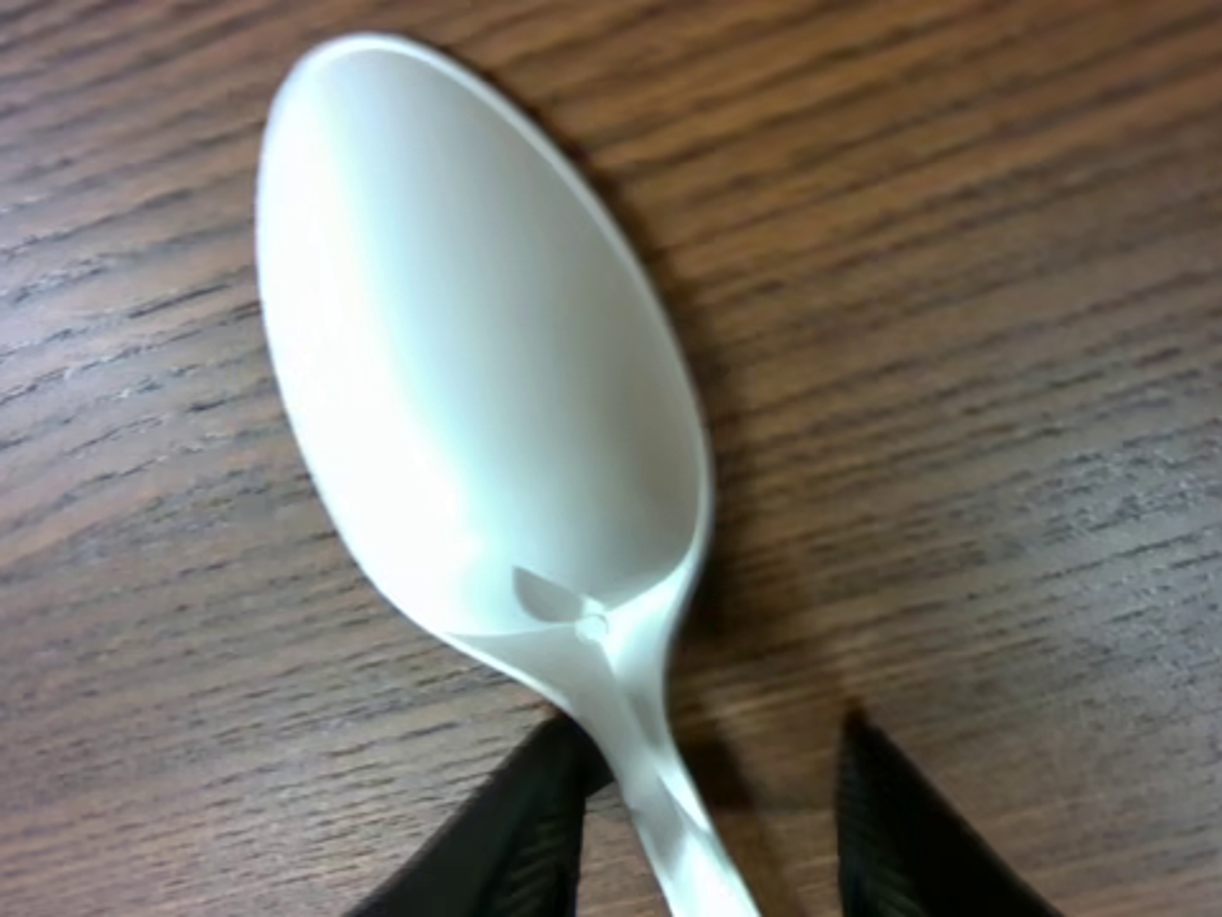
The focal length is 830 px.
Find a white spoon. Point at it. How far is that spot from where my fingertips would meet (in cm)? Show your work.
Where the fingertips would meet: at (705, 760), depth ≈ 9.5 cm
White spoon: at (492, 406), depth ≈ 7.8 cm
Ahead = object depth - fingertip depth = 7.8 - 9.5 = -1.7 cm
Right of the fingertips ≈ -2.0 cm
Down from the fingertips ≈ -4.0 cm
Total distance = √(ahead² + right² + down²) = √((-1.7)² + (-2.0)² + (-4.0)²) = 4.8 cm
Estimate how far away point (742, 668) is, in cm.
9.1
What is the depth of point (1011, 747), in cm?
9.5
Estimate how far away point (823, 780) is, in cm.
9.7
